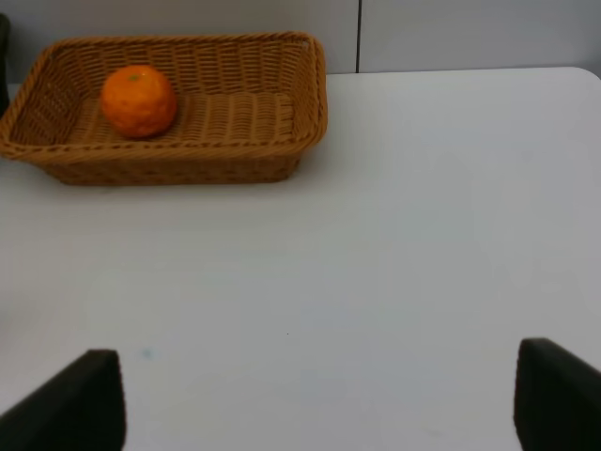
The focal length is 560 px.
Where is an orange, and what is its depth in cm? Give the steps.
Pixel: (138, 102)
Opposite edges: (101, 101), (176, 101)
Size in the image = 176 - 101 = 75 px
Actual size ≈ 7.2 cm
Depth = focal length · actual size / size in the image = 560 · 7.2 / 75 = 53.8 cm
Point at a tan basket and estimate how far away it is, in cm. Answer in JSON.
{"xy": [251, 89], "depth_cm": 63.8}
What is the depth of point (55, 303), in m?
0.47
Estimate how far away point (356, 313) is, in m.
0.45
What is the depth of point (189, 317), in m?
0.45
